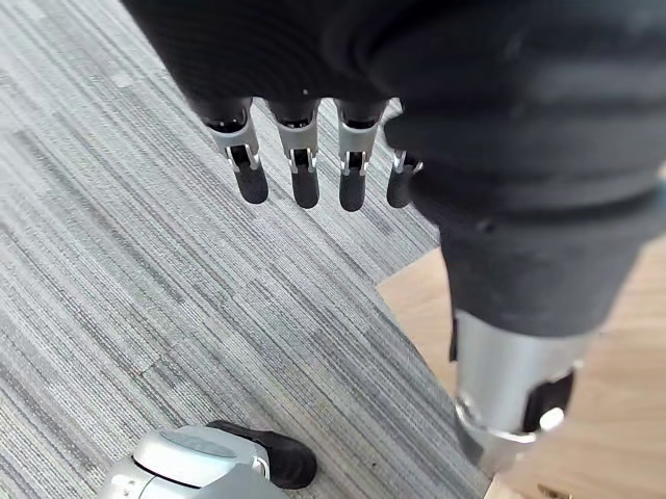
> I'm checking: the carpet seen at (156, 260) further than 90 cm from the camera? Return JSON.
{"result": false}
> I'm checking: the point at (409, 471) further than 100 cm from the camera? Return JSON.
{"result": false}
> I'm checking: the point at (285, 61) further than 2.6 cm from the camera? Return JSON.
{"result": true}
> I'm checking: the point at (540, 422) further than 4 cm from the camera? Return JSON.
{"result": true}
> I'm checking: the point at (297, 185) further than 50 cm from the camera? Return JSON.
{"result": false}
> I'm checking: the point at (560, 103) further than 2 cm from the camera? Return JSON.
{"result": true}
